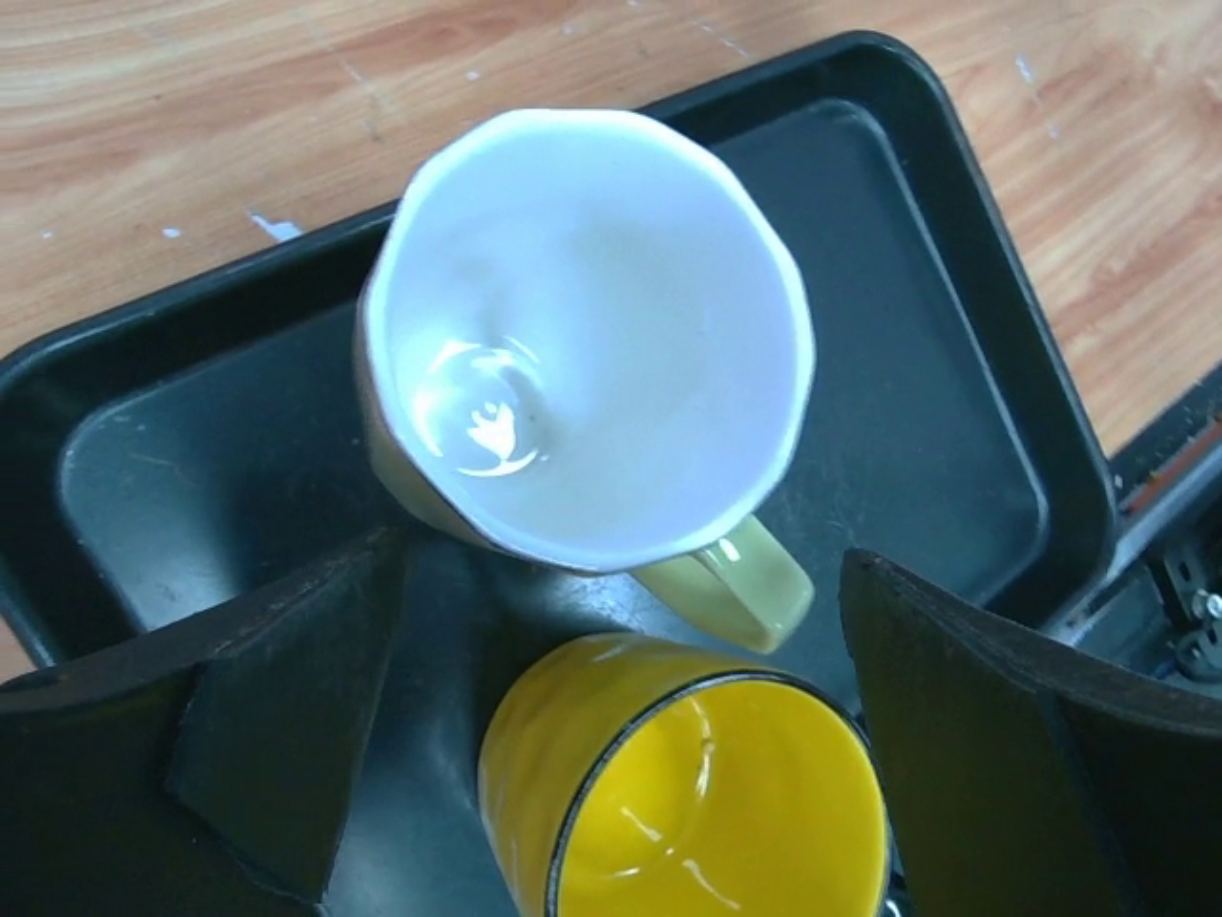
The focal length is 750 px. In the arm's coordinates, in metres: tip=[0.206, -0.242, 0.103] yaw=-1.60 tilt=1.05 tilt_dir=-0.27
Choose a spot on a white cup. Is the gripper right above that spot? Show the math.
White cup: at (634, 304)
Going straight down, the gripper lands at: (618, 558)
Gap right in the picture ≈ 0.003 m
Gap up in the picture ≈ 0.053 m
Picture right, in the arm's axes = (cos(yaw), sin(yaw)) = (cos(-1.60), sin(-1.60)) = (-0.029, -1.000)
Picture up, in the arm's axes = (-sin(yaw), cos(yaw)) = (1.000, -0.029)
Move = gap right · picture right + gap up · picture up = 0.003 · (-0.029, -1.000) + 0.053 · (1.000, -0.029) = (0.053, -0.005) m
New position = tip + move = (0.206, -0.242) + (0.053, -0.005) = (0.259, -0.247) m
Distance to move = √(0.053² + (-0.005)²) = 0.053 m
Lined up (within 0.02 m)? 0.053 ≥ 0.02, so no
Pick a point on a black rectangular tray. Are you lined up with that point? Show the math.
Black rectangular tray: at (184, 453)
Going straight down, the gripper lands at: (618, 558)
Gap right in the picture ≈ -0.092 m
Gap up in the picture ≈ 0.024 m
Picture right, in the arm's axes = (cos(yaw), sin(yaw)) = (cos(-1.60), sin(-1.60)) = (-0.029, -1.000)
Picture up, in the arm's axes = (-sin(yaw), cos(yaw)) = (1.000, -0.029)
Move = gap right · picture right + gap up · picture up = -0.092 · (-0.029, -1.000) + 0.024 · (1.000, -0.029) = (0.027, 0.091) m
New position = tip + move = (0.206, -0.242) + (0.027, 0.091) = (0.233, -0.151) m
Distance to move = √(0.027² + 0.091²) = 0.095 m
Lined up (within 0.02 m)? 0.095 ≥ 0.02, so no
